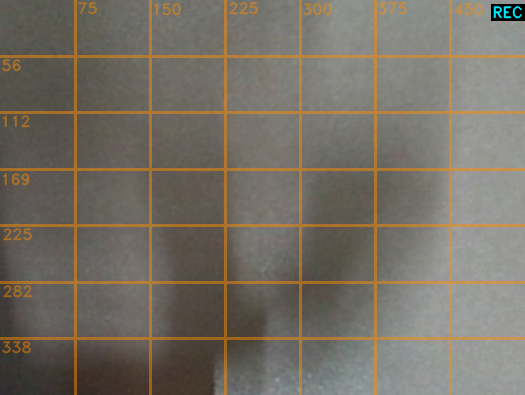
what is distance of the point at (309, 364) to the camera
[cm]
16.5 cm
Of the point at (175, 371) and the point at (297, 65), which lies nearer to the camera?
The point at (297, 65)
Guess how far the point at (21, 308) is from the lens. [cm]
15.9 cm
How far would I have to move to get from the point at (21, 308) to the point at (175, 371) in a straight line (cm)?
3.9 cm
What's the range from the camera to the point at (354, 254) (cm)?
15.7 cm
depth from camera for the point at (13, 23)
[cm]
13.9 cm
